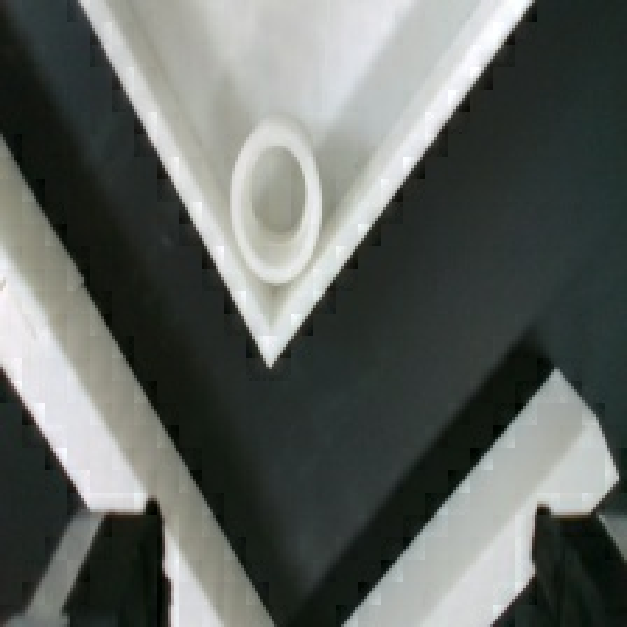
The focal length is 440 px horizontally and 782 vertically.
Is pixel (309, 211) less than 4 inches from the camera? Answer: No.
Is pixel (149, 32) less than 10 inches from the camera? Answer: Yes.
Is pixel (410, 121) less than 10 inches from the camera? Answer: Yes.
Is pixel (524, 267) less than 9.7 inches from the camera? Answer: Yes.
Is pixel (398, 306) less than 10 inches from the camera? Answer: Yes.
